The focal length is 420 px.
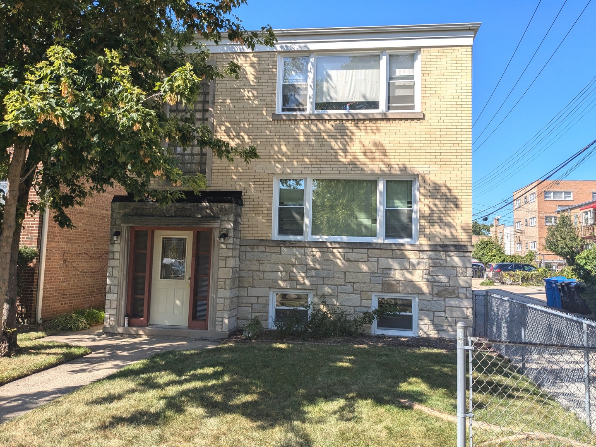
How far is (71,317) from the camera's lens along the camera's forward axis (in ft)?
32.3

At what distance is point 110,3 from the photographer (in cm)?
648

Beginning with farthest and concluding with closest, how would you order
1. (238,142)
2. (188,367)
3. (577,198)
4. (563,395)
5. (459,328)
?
(577,198)
(238,142)
(188,367)
(563,395)
(459,328)

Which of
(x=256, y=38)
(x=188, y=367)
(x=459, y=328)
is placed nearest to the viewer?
(x=459, y=328)

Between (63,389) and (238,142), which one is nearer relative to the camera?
(63,389)

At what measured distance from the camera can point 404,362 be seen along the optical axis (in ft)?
22.7

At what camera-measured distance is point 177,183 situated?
5.94 m

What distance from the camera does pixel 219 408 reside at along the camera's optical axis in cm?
484

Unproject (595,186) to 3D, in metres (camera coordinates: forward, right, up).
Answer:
(52.78, 37.53, 4.67)

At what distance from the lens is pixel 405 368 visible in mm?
6535

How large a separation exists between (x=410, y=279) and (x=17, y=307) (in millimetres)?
9197

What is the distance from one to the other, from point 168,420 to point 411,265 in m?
6.12

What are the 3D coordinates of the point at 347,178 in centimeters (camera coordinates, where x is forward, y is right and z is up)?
(957, 114, 104)

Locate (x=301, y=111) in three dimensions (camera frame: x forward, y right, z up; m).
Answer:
(9.84, 0.08, 2.64)

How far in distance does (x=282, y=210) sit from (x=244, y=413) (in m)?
5.62

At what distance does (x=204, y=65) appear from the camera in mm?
8180

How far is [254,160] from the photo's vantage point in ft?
31.9

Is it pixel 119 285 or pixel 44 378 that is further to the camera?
pixel 119 285

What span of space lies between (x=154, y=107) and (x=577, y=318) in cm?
747

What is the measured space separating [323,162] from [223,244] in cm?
289

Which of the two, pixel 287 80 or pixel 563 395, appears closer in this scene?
pixel 563 395

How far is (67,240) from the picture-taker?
10.7 m

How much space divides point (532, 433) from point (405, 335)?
16.4ft
